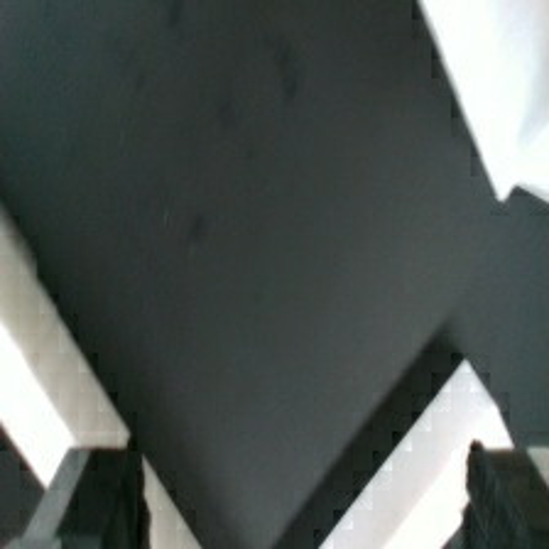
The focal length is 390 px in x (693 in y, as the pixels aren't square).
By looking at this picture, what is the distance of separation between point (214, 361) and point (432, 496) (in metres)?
0.116

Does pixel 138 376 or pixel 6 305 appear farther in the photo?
pixel 138 376

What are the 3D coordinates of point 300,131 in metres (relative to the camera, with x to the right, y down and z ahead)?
(0.010, -0.038, 0.186)

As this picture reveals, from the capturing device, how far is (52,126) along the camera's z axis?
0.592ft

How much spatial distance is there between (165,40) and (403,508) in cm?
17.1

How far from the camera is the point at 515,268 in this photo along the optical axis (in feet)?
0.667

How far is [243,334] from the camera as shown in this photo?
0.203 m

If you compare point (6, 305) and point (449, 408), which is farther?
point (449, 408)

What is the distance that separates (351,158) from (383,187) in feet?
0.060

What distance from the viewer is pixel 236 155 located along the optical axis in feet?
0.613

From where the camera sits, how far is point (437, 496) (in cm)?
19.1

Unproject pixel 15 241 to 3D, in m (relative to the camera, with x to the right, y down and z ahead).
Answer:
(-0.123, -0.008, 0.181)

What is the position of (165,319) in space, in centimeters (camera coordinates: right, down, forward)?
(-5.8, 1.4, 19.9)

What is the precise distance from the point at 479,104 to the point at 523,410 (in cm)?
10.3

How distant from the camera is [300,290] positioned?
200 mm

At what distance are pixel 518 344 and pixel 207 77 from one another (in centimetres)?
18.1

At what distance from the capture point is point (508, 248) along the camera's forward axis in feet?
0.660

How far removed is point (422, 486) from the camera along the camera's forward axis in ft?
0.634

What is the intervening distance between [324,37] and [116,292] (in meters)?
0.124

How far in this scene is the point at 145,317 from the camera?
0.198 metres
